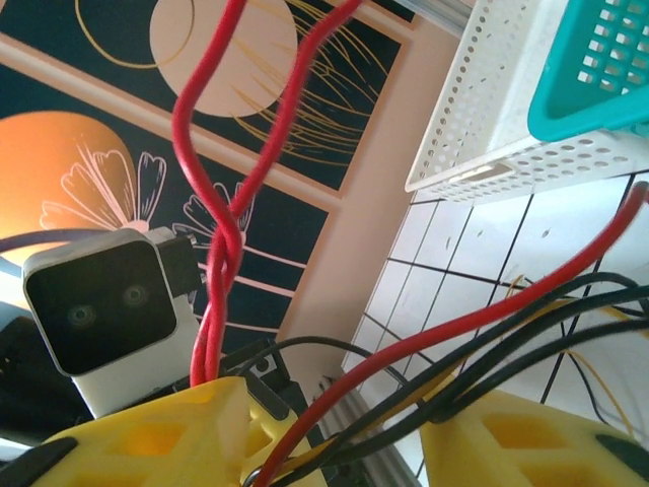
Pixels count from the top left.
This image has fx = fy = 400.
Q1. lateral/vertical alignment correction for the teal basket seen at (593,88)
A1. right by 15.7 cm / up by 5.2 cm

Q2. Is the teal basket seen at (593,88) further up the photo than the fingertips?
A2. yes

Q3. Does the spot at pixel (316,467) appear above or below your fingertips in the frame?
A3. below

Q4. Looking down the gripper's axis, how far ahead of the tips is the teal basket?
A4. roughly 18.5 cm

